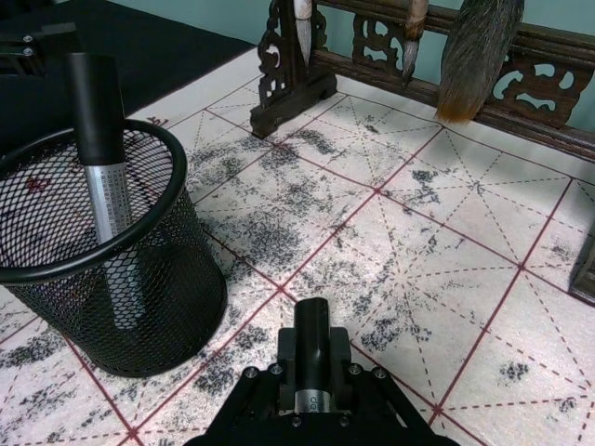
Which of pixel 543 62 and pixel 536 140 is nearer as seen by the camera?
pixel 543 62

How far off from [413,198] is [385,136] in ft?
0.241

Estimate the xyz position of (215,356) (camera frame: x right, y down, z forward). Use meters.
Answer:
(-0.042, 0.069, 0.190)

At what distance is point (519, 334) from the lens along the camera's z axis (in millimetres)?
185

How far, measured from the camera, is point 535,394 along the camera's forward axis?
16.6 cm

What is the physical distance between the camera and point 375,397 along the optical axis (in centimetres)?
12.4

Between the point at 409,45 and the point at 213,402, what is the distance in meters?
0.225

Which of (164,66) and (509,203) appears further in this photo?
(164,66)

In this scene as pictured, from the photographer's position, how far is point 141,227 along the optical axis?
0.408 ft

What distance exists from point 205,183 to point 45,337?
0.142 metres

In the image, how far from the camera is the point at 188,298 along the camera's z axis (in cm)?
17.0

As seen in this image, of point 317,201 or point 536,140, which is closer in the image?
point 536,140

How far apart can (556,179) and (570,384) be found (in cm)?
14.8

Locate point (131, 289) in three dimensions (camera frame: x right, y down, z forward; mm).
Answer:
(-63, 25, 139)

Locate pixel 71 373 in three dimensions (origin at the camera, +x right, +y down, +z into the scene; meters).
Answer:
(-0.116, 0.078, 0.187)

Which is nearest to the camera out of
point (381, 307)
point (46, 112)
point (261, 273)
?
point (381, 307)

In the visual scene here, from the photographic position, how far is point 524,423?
15.9 centimetres

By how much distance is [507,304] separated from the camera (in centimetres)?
19.6

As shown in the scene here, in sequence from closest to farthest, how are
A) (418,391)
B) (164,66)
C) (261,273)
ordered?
(418,391), (261,273), (164,66)

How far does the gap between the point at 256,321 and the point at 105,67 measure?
5.58 inches

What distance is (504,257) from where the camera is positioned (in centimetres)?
21.5

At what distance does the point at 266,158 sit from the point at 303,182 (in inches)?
1.72

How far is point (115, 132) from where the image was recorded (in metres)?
0.159
